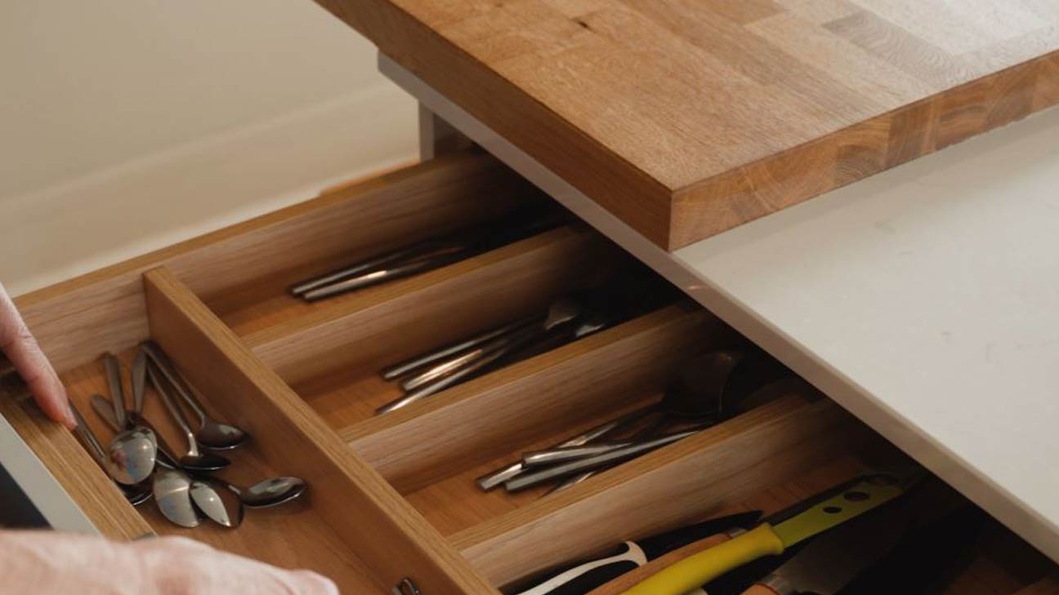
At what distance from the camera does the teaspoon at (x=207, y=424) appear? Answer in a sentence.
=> Measured from the camera, the teaspoon at (x=207, y=424) is 1.6 metres away.
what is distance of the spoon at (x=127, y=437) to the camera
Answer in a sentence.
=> The scene depth at the spoon at (x=127, y=437) is 1.5 metres.
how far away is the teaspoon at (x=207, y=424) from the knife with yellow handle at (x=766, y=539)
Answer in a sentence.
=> The real-world distance between the knife with yellow handle at (x=766, y=539) and the teaspoon at (x=207, y=424) is approximately 0.4 metres.
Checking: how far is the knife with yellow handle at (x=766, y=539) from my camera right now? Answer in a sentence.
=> The depth of the knife with yellow handle at (x=766, y=539) is 1.4 metres.
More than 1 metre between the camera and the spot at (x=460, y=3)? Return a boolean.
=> True
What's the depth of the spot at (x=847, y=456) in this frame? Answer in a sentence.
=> The spot at (x=847, y=456) lies at roughly 1.5 metres from the camera.
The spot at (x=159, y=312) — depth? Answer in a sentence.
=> The range from the camera to the spot at (x=159, y=312) is 1.6 metres.
